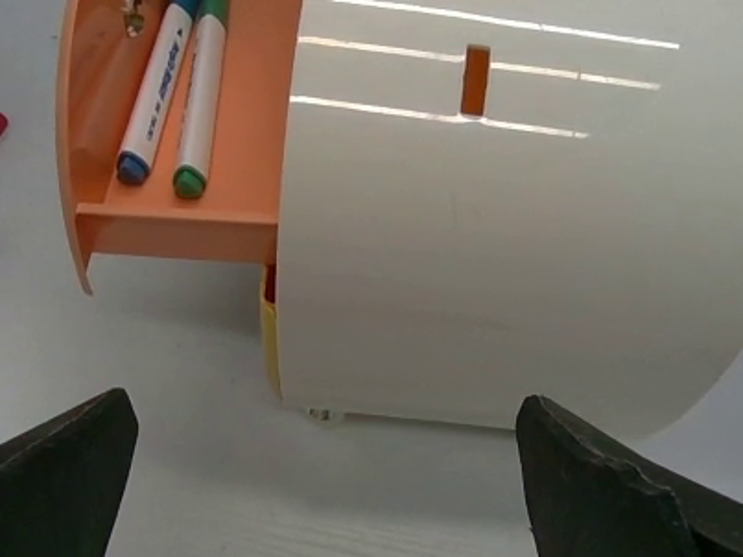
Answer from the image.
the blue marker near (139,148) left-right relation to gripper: left
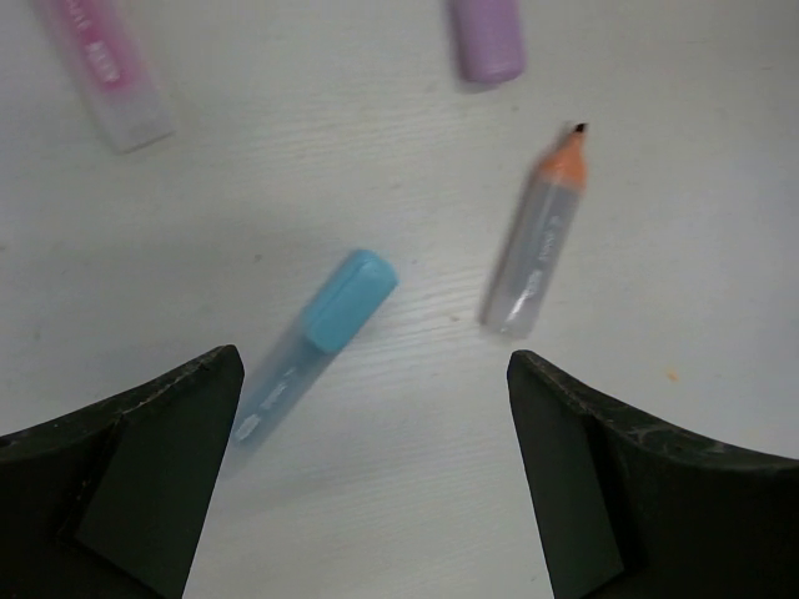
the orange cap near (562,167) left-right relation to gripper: right
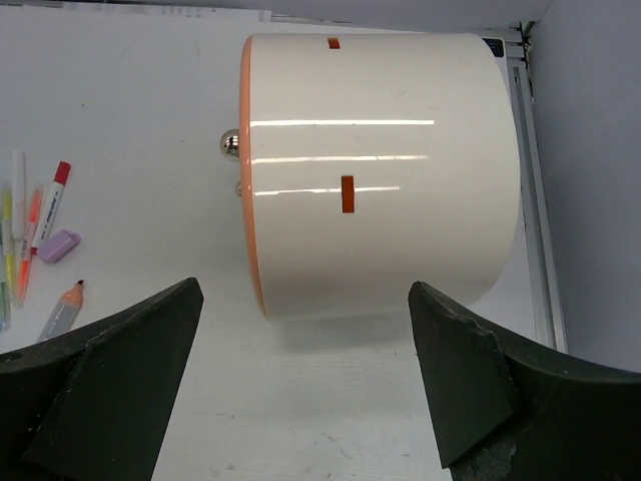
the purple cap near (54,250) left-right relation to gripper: left
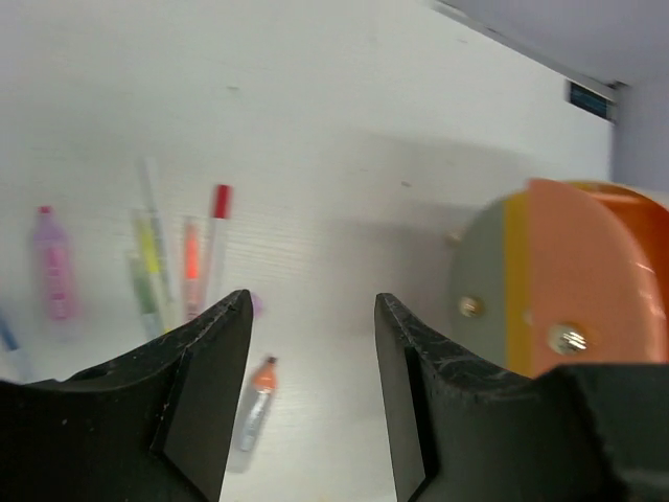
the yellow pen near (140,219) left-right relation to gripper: left
